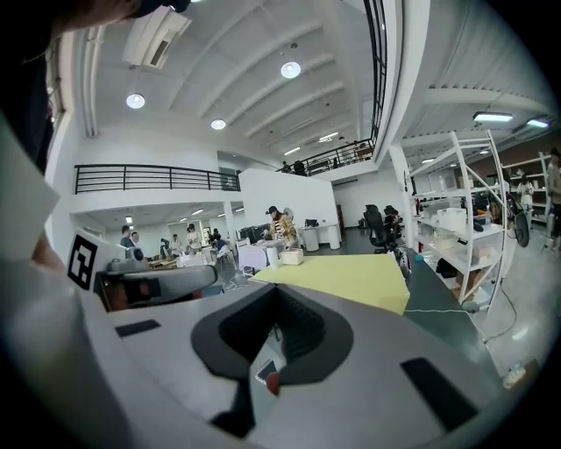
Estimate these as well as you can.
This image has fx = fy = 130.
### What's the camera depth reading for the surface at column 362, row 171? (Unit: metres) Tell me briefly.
Looks like 4.61m.

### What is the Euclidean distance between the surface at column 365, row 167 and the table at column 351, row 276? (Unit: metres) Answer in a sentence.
They're about 5.33m apart.

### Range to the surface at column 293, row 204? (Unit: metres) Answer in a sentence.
The surface at column 293, row 204 sits about 4.64m away.

